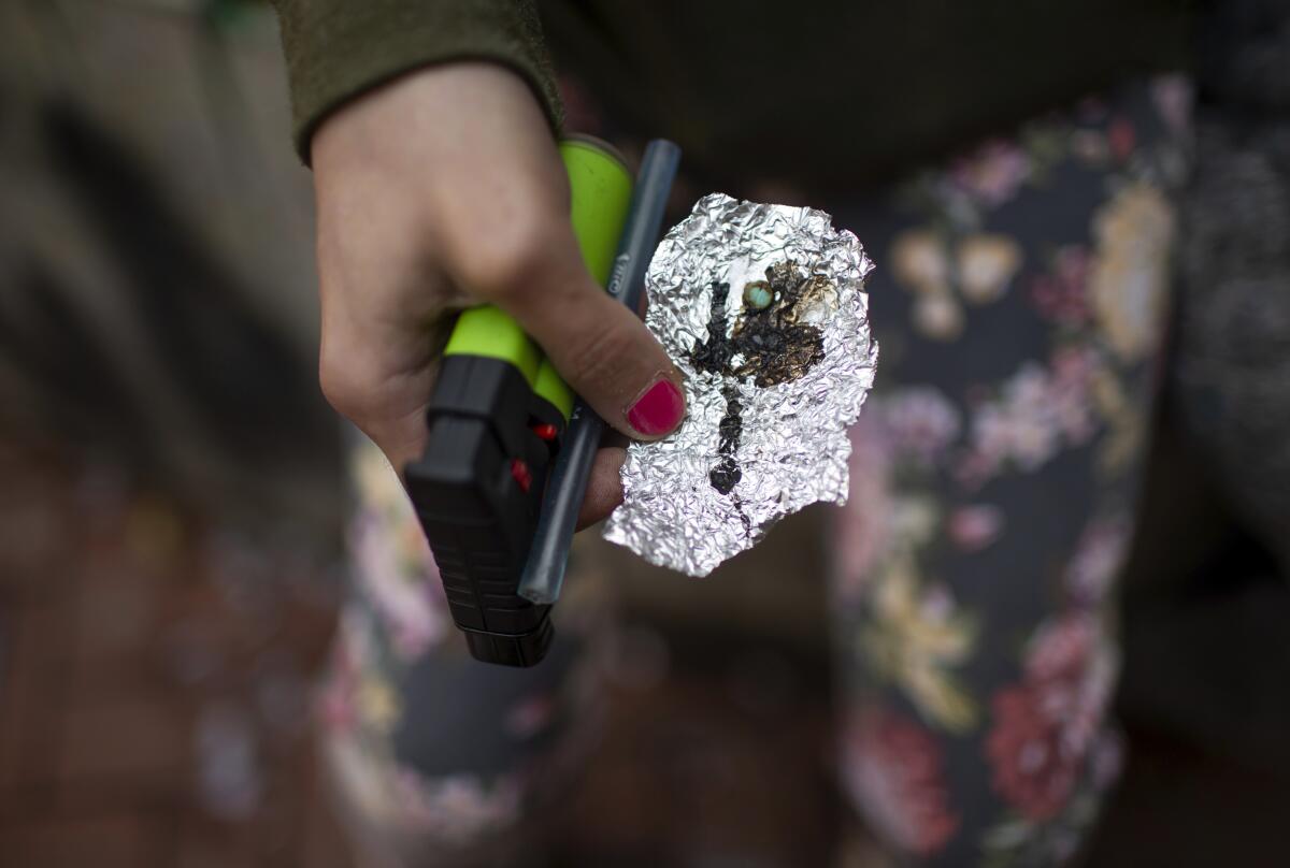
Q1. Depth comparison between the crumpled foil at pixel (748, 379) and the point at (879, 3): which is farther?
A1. The point at (879, 3)

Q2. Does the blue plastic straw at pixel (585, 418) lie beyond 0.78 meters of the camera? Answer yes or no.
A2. No

